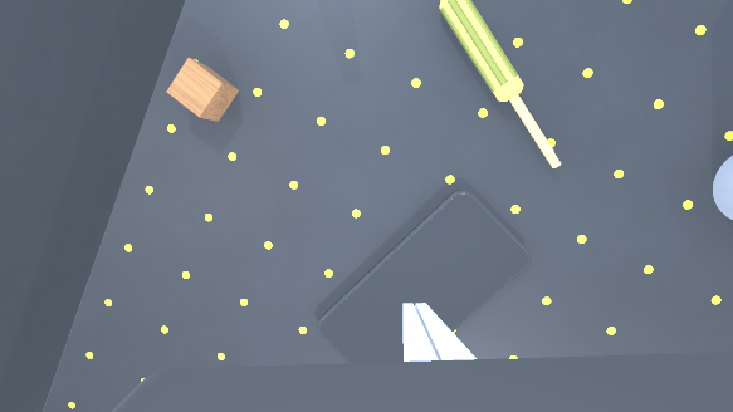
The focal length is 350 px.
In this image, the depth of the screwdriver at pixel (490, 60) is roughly 22 centimetres.
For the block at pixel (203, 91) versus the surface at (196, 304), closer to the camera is the block at pixel (203, 91).
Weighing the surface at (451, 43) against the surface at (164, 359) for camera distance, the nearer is the surface at (451, 43).
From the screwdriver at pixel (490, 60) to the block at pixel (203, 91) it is 18 centimetres.
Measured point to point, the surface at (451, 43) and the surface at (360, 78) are 6 centimetres apart.
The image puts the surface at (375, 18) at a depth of 24 centimetres.
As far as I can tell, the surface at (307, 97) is 25 centimetres from the camera.
